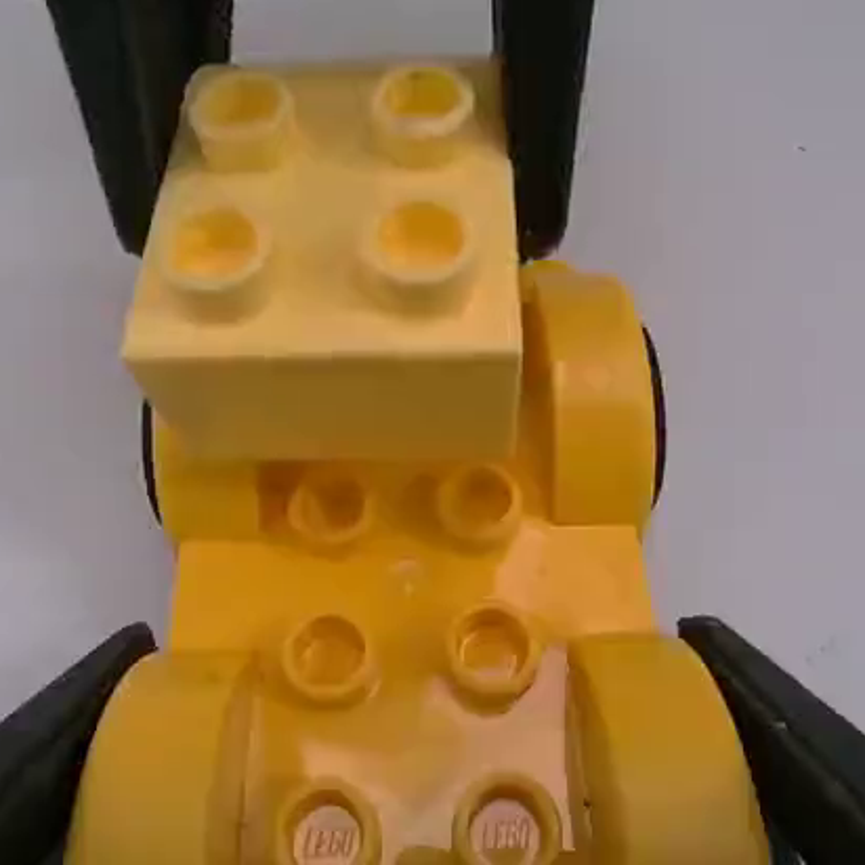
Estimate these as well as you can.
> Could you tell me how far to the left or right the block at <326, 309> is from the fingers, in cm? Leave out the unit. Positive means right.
-0.8
